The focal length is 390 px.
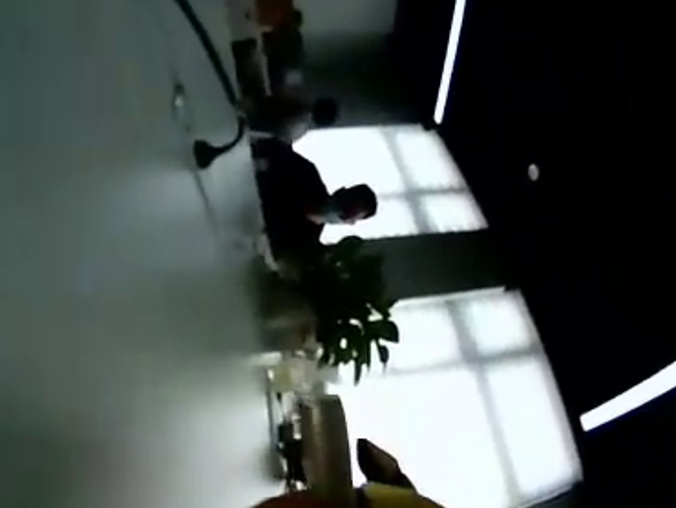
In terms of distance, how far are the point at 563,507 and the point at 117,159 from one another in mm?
3313

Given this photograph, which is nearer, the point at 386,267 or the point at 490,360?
the point at 490,360

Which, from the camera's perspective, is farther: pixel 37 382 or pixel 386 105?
pixel 386 105

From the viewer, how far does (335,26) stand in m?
4.303

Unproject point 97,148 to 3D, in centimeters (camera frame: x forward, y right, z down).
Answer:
(20.1, -14.9, -7.2)

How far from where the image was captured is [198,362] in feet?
1.188

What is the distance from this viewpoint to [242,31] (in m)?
2.299

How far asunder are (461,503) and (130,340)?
2.719 m

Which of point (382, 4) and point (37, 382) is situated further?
point (382, 4)

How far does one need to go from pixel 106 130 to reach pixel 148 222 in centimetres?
9.2

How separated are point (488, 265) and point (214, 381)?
3.151 meters

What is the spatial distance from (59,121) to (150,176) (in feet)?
0.485

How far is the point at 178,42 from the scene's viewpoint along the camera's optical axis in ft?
1.291

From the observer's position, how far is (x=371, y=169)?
12.660 ft

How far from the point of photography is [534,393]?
2594 mm

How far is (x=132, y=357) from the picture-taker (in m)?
0.217

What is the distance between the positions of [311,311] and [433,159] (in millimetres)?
3471

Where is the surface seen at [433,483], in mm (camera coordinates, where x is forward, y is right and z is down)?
(2224, 662, 1552)

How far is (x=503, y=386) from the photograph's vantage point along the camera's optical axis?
2630 mm

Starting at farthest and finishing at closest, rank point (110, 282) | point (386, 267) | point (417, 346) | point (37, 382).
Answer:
point (386, 267)
point (417, 346)
point (110, 282)
point (37, 382)

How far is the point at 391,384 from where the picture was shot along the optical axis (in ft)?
8.585

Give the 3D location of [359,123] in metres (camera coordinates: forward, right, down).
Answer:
(4.329, 0.234, -1.546)

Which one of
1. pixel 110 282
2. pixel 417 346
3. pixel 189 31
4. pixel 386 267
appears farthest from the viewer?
pixel 386 267
